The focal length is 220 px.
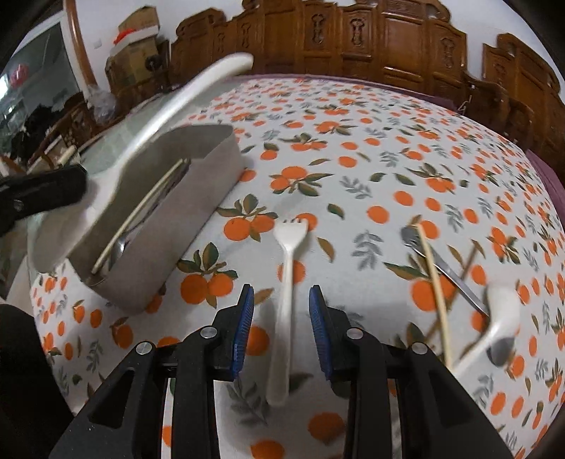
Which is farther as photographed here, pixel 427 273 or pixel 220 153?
pixel 220 153

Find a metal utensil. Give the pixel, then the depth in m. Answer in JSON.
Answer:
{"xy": [455, 279], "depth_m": 0.133}

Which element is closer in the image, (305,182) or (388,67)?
(305,182)

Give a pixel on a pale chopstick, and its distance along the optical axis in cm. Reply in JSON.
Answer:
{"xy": [436, 282], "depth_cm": 13.3}

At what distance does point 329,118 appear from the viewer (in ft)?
1.010

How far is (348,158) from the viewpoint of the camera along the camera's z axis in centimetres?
23.5

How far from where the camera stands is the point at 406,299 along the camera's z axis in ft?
0.443

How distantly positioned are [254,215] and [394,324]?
0.149 metres

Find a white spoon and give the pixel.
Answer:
(501, 318)

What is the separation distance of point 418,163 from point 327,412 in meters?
0.277

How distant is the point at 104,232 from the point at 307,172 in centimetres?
24.6

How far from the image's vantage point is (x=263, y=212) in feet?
0.654

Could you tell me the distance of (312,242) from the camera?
17.4 centimetres

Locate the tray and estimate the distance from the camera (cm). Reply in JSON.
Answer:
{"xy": [169, 254], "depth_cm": 16.4}

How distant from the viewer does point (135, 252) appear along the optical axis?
0.130m

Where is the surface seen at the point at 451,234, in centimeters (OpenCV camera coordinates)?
(16.0, -0.3, 15.9)

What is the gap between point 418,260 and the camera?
151mm

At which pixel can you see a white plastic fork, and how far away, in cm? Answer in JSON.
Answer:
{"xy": [287, 230], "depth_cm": 17.7}

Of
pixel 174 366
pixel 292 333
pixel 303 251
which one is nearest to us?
pixel 174 366

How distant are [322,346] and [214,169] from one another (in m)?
0.172

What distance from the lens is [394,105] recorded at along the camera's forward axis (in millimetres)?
347

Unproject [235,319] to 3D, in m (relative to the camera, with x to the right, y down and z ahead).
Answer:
(-0.020, 0.036, 0.090)
